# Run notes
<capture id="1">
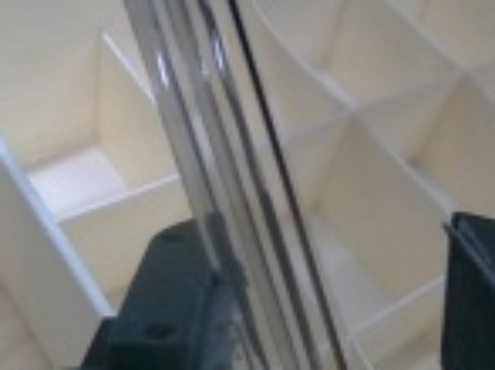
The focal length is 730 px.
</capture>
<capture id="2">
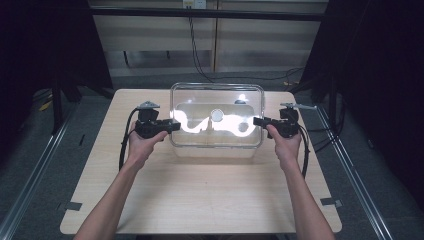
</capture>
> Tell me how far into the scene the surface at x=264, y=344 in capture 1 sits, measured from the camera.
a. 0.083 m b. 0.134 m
a
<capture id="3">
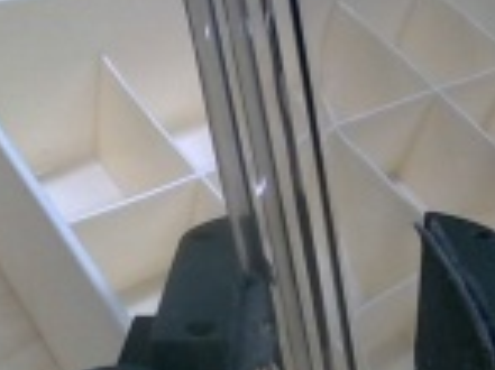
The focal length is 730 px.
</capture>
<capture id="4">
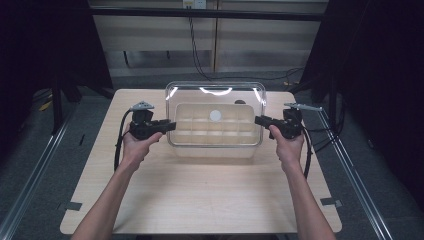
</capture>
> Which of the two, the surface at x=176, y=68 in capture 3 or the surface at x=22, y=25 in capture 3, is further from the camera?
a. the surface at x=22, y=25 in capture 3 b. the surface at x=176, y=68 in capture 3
b
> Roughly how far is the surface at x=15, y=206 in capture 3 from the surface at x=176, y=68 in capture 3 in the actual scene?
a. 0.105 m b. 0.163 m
a
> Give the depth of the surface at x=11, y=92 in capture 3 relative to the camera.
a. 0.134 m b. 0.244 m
b
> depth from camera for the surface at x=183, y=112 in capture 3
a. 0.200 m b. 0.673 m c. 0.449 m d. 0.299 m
d
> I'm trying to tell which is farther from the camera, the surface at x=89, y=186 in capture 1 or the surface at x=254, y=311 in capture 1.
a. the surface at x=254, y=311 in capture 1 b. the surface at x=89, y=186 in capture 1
b
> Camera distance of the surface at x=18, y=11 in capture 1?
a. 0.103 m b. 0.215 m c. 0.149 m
b
